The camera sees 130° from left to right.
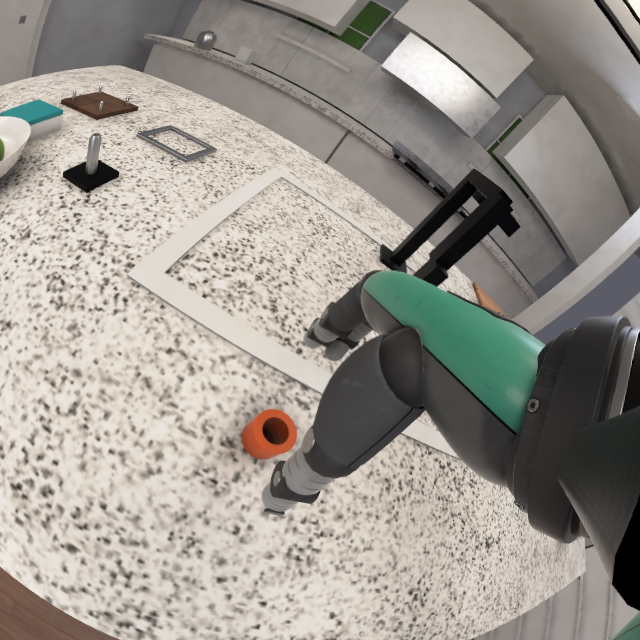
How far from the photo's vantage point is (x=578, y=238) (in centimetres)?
242.4

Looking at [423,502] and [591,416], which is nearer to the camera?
[591,416]

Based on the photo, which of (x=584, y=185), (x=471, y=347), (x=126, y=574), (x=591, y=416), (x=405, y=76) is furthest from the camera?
(x=584, y=185)

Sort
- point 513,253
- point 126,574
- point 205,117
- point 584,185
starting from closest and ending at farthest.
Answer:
point 126,574 < point 205,117 < point 584,185 < point 513,253

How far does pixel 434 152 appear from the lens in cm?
280.8

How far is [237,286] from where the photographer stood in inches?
13.76

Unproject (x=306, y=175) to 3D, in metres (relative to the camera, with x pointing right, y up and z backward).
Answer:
(-0.037, 0.398, -0.707)

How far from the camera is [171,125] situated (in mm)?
491

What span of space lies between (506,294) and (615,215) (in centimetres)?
204.7

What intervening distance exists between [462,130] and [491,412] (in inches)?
120.30

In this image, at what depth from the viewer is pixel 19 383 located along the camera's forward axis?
0.457 ft

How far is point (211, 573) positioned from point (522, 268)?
467.9 centimetres

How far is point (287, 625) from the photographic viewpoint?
14.3cm

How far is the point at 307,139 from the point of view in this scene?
2.52 meters

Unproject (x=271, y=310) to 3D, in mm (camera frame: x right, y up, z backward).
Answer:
(-62, 12, -359)

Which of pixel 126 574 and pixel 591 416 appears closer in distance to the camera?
pixel 591 416

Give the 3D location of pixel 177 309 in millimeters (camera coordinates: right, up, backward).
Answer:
(-155, 11, -280)

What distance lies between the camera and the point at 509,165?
7.516ft

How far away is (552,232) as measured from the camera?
3.03 metres

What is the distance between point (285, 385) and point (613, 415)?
296 mm

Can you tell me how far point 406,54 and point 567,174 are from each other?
2.19 metres

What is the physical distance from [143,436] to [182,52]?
3.82 meters
